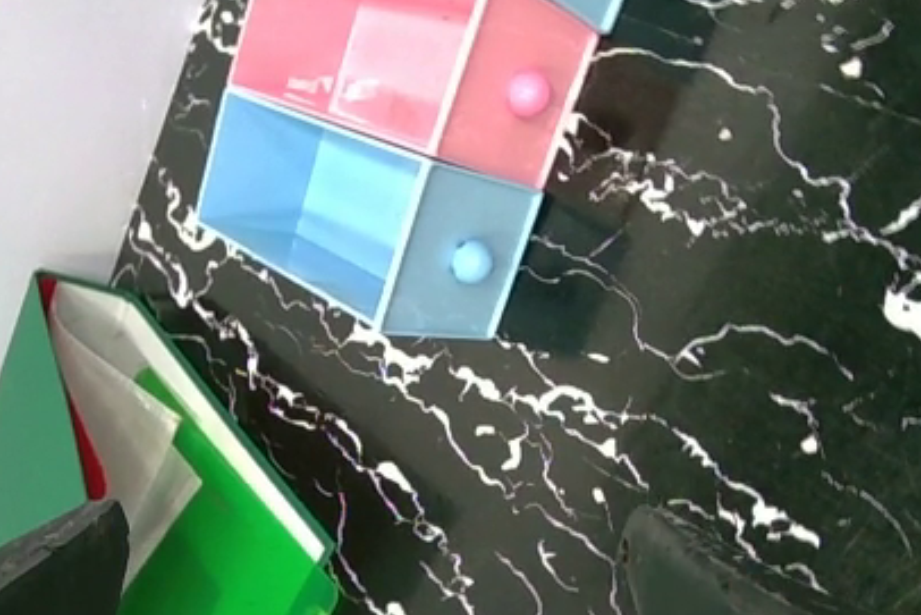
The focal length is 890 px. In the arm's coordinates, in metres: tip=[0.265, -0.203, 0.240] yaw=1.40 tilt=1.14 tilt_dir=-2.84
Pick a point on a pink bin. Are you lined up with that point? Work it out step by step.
Pink bin: pixel (400, 64)
Spot straight below the gripper: (832, 498)
Offset right in the image ≈ -0.207 m
Offset up in the image ≈ 0.223 m
Image right, in the arm's axes = (cos(yaw), sin(yaw)) = (cos(1.40), sin(1.40)) = (0.170, 0.985)
Image up, in the arm's axes = (-sin(yaw), cos(yaw)) = (-0.985, 0.170)
Move = offset right × image right + offset up × image up = -0.207 × (0.170, 0.985) + 0.223 × (-0.985, 0.170) = (-0.255, -0.166) m
Goal = tip + move = (0.265, -0.203) + (-0.255, -0.166) = (0.010, -0.369) m
Length of the move = √((-0.255)² + (-0.166)²) = 0.304 m
Lined up (within 0.02 m)? 0.304 ≥ 0.02, so no
